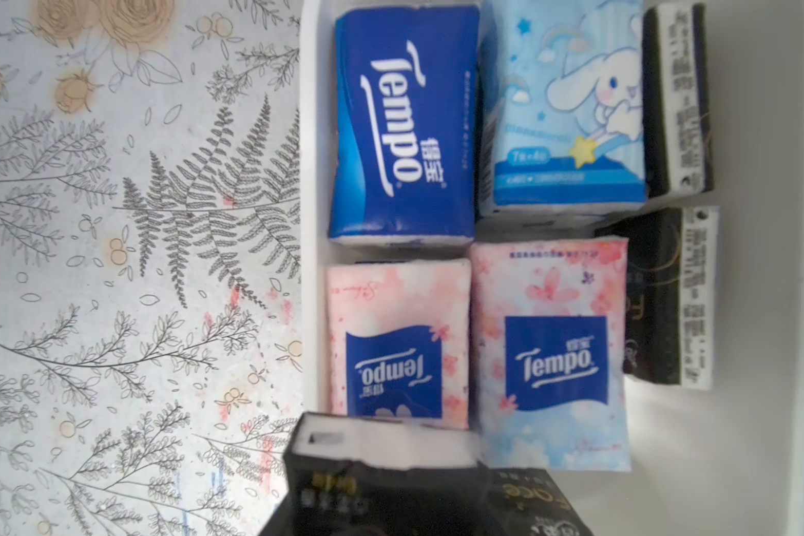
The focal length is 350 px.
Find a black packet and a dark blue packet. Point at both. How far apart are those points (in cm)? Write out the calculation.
Black packet: pixel (672, 236), depth: about 12.4 cm
Dark blue packet: pixel (405, 52), depth: about 11.4 cm
Difference in the image plane: about 11.2 cm
Depth difference = 12.4 - 11.4 = 1.0 cm
Straight-line distance = sqrt(difference in the image plane^2 + depth difference^2) = sqrt(11.2^2 + 1.0^2) = 11.2 cm
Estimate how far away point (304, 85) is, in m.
0.114
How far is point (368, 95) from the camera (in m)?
0.115
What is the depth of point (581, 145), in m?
0.112
